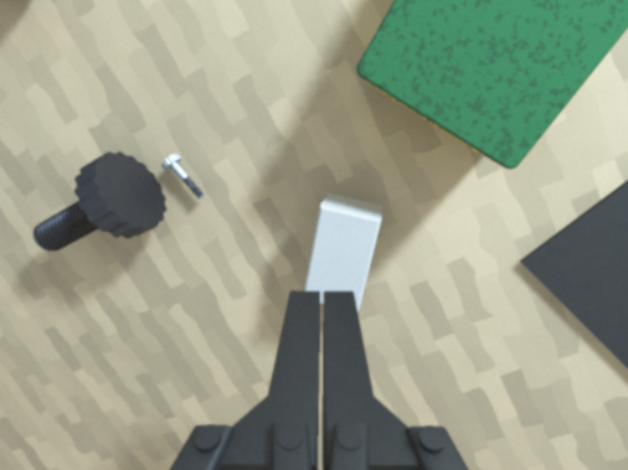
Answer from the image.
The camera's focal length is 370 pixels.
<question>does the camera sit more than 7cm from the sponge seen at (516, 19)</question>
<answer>Yes</answer>
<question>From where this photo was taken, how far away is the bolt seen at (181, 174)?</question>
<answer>17.6cm</answer>
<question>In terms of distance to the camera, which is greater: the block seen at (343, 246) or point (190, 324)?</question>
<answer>Point (190, 324)</answer>
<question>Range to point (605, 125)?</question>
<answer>14.0cm</answer>
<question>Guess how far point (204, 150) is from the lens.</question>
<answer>17.7cm</answer>
